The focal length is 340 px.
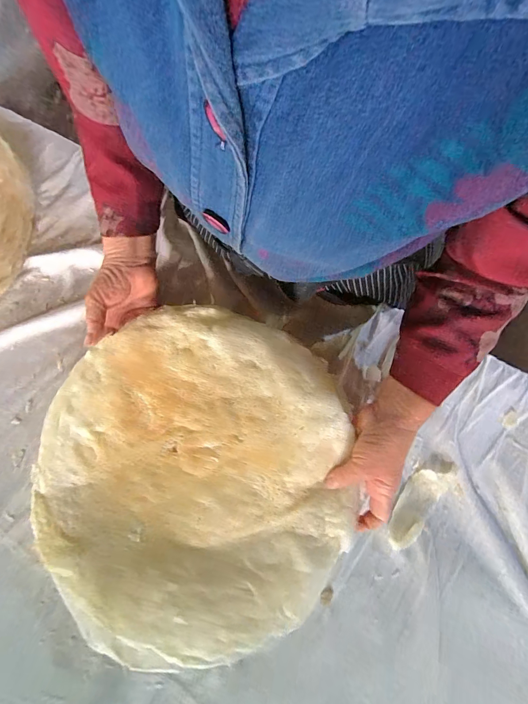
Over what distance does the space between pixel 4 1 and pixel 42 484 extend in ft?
5.50

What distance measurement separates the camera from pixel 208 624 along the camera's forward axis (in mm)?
354

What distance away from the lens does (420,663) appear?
386 millimetres

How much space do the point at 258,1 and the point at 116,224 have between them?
310mm

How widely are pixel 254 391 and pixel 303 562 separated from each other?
19.2cm

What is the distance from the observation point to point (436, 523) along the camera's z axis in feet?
1.41

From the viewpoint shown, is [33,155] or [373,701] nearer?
[373,701]

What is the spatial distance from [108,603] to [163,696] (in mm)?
133

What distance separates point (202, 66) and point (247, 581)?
43.3 centimetres

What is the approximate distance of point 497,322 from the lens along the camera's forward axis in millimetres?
308

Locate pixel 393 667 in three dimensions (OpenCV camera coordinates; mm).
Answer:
(147, 358, 385)

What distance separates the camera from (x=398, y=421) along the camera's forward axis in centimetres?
33.5

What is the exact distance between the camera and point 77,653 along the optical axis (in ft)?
1.28

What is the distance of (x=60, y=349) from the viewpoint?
0.47m

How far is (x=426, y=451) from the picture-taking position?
0.44 m

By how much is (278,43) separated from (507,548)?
555 mm

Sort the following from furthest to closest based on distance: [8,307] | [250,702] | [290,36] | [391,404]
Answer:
[8,307] > [250,702] > [391,404] > [290,36]

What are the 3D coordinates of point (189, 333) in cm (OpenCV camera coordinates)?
(-8.7, -2.2, 39.9)

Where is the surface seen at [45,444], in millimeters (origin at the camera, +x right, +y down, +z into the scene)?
(-262, 111, 407)

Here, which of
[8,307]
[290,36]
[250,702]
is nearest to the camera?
[290,36]

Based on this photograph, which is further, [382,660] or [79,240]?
[79,240]

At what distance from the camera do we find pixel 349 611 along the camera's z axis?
0.40 m

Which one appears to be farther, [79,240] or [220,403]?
[79,240]
